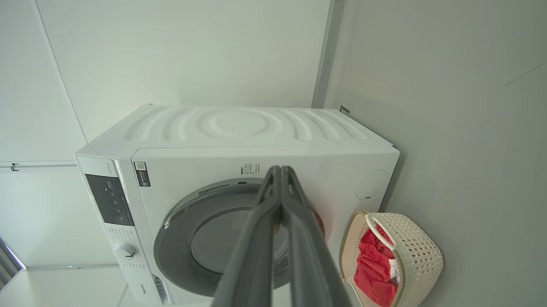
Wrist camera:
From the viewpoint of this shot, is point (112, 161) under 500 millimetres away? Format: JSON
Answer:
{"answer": true}
